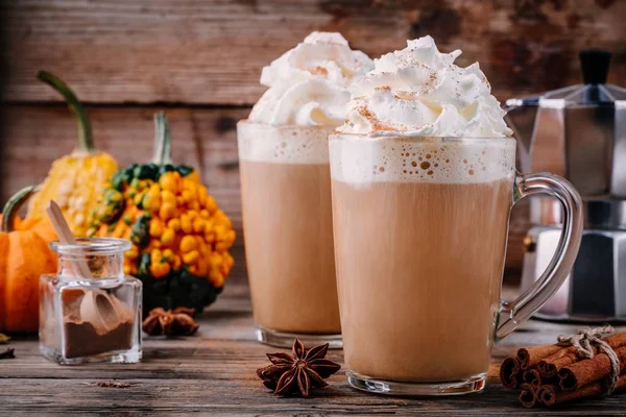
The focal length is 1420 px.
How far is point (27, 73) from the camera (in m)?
0.957
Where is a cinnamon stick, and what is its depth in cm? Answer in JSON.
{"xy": [535, 354], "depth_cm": 62.5}
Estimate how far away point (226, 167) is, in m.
0.968
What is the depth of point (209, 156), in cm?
96.8
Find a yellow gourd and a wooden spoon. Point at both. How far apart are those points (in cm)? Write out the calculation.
Yellow gourd: pixel (73, 171), depth: about 85.2 cm
Wooden spoon: pixel (92, 297), depth: about 68.4 cm
Gap across the image: about 7.5 cm
Depth gap = 85.2 - 68.4 = 16.8 cm
Straight-line distance = sqrt(gap across the image^2 + depth gap^2) = sqrt(7.5^2 + 16.8^2) = 18.4 cm
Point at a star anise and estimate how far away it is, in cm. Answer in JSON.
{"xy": [297, 370], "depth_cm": 62.6}
